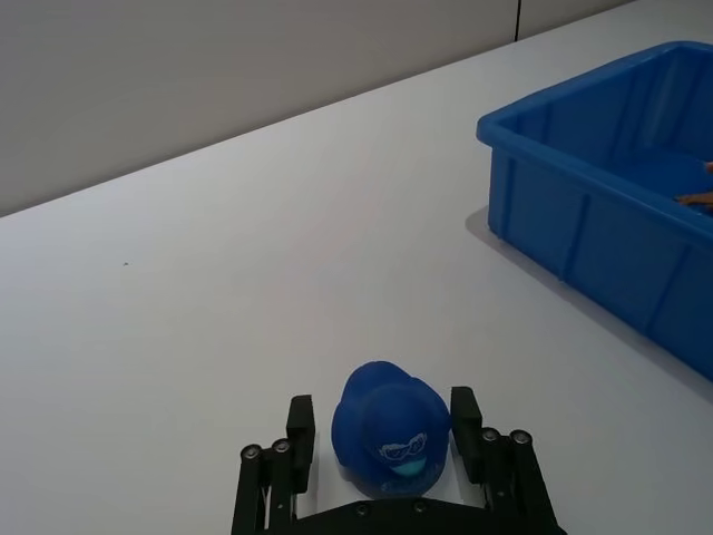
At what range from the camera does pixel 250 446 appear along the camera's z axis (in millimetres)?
159

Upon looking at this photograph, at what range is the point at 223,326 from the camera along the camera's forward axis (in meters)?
0.240

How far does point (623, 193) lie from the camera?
0.174 metres

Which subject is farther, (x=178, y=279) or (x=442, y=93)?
(x=442, y=93)

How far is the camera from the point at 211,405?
0.669ft

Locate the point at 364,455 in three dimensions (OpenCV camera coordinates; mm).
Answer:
(2, 68, 153)

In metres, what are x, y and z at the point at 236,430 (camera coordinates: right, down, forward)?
(-0.054, 0.075, 0.193)

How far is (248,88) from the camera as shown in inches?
16.43

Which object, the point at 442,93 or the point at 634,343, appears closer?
the point at 634,343

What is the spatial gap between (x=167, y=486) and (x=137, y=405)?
47 millimetres

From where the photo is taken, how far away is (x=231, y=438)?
19.1cm

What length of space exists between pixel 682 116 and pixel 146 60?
0.408 meters

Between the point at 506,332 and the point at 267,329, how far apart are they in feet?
0.404

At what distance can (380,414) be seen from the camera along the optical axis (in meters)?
0.148

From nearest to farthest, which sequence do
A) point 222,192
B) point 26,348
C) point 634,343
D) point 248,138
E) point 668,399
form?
point 668,399 → point 634,343 → point 26,348 → point 222,192 → point 248,138

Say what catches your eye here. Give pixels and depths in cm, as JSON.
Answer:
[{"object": "small blue toy", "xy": [392, 428], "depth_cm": 14.4}]

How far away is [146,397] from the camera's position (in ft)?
0.692

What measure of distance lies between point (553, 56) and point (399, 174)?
0.939ft
